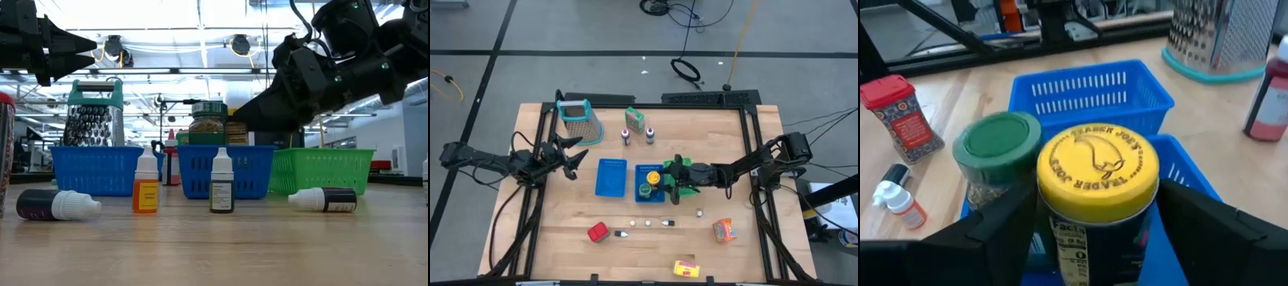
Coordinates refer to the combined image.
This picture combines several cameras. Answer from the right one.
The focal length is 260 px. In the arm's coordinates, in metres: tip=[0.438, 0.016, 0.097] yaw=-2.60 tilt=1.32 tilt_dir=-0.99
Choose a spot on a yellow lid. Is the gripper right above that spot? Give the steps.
Yellow lid: at (1098, 170)
Spot straight below the gripper: (1097, 189)
Offset right in the picture ≈ 0.002 m
Offset up in the picture ≈ -0.005 m (measured parallel to the ground, though from here the point appears above the landing spot)
Picture right, in the arm's axes = (cos(yaw), sin(yaw)) = (cos(-2.60), sin(-2.60)) = (-0.857, -0.516)
Picture up, in the arm's axes = (-sin(yaw), cos(yaw)) = (0.516, -0.857)
Move = offset right × picture right + offset up × picture up = 0.002 × (-0.857, -0.516) + (-0.005) × (0.516, -0.857) = (-0.004, 0.003) m
Goal = tip + move = (0.438, 0.016) + (-0.004, 0.003) = (0.434, 0.019) m
Length of the move = √((-0.004)² + 0.003²) = 0.005 m
Lined up (within 0.02 m)? 0.005 < 0.02, so yes
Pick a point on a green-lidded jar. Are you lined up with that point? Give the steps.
Green-lidded jar: at (997, 143)
Spot straight below the gripper: (1097, 189)
Offset right in the picture ≈ -0.044 m
Offset up in the picture ≈ 0.022 m
Picture right, in the arm's axes = (cos(yaw), sin(yaw)) = (cos(-2.60), sin(-2.60)) = (-0.857, -0.516)
Picture up, in the arm's axes = (-sin(yaw), cos(yaw)) = (0.516, -0.857)
Move = offset right × picture right + offset up × picture up = -0.044 × (-0.857, -0.516) + 0.022 × (0.516, -0.857) = (0.049, 0.004) m
Goal = tip + move = (0.438, 0.016) + (0.049, 0.004) = (0.487, 0.020) m
Length of the move = √(0.049² + 0.004²) = 0.049 m
Lined up (within 0.02 m)? 0.049 ≥ 0.02, so no
